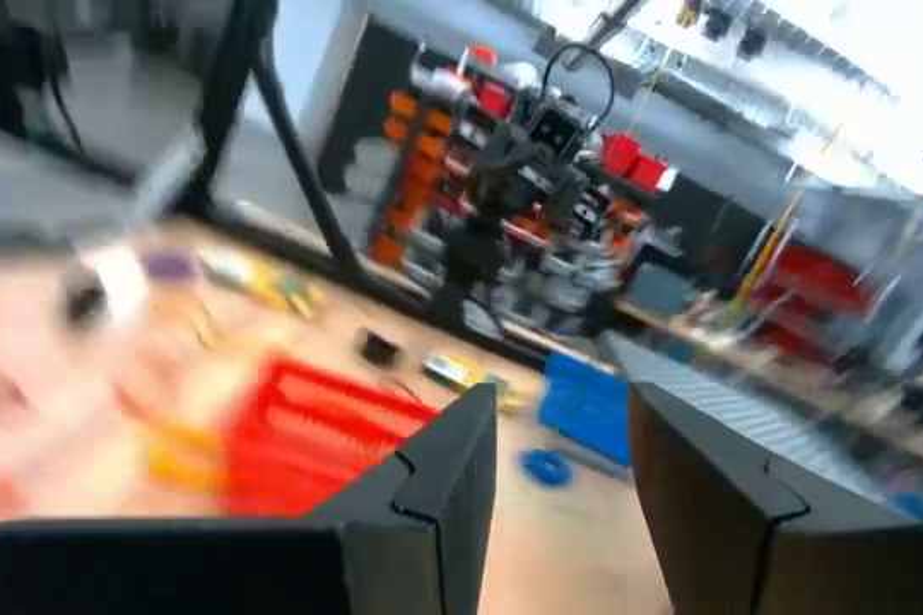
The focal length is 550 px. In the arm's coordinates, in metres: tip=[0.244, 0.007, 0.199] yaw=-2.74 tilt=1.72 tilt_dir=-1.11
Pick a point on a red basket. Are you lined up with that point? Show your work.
Red basket: at (320, 426)
Spot straight below the gripper: below the picture
Offset right in the picture ≈ -0.093 m
Offset up in the picture ≈ 0.272 m
Picture right, in the arm's axes = (cos(yaw), sin(yaw)) = (cos(-2.74), sin(-2.74)) = (-0.920, -0.391)
Picture up, in the arm's axes = (-sin(yaw), cos(yaw)) = (0.391, -0.920)
Move = offset right × picture right + offset up × picture up = -0.093 × (-0.920, -0.391) + 0.272 × (0.391, -0.920) = (0.192, -0.214) m
New position = tip + move = (0.244, 0.007) + (0.192, -0.214) = (0.436, -0.207) m
Length of the move = √(0.192² + (-0.214)²) = 0.288 m
Lined up (within 0.02 m)? 0.288 ≥ 0.02, so no
